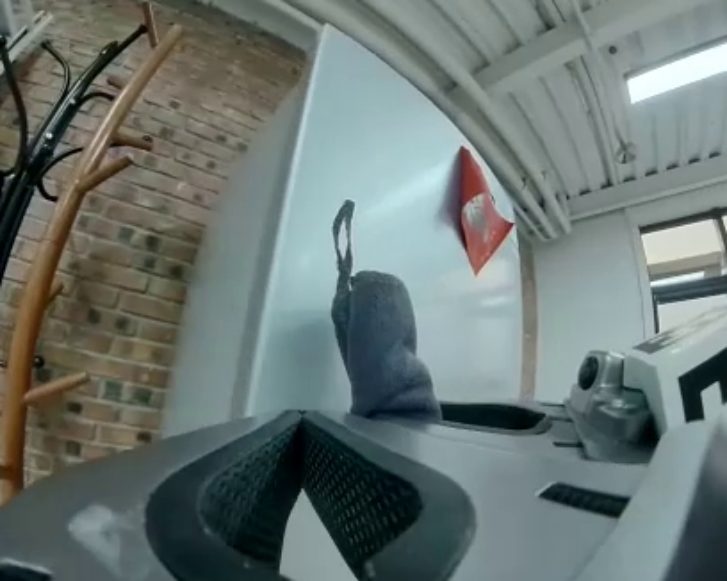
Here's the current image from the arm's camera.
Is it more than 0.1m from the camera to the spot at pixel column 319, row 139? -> yes
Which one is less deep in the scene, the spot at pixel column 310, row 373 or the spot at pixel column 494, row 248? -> spot at pixel column 310, row 373
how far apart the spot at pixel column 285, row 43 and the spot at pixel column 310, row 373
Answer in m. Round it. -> 1.48
